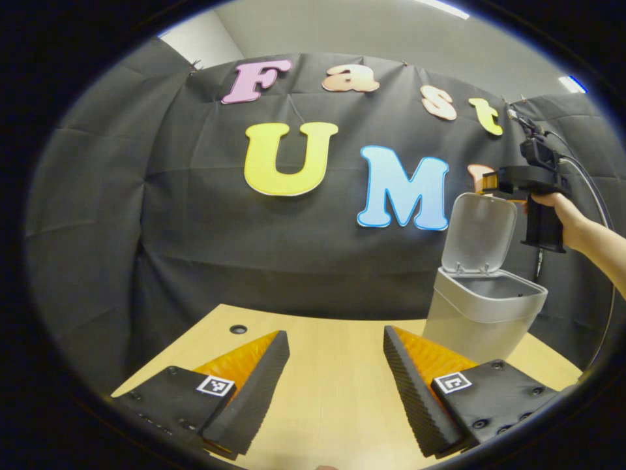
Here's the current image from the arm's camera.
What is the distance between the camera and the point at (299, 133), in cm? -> Looks like 73.4 cm.
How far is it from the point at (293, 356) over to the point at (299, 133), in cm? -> I get 87.2 cm.
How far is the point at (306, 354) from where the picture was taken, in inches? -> 19.8 in.
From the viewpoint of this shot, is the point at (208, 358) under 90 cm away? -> yes
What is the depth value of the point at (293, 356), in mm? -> It's 490 mm away.
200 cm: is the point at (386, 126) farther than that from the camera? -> no
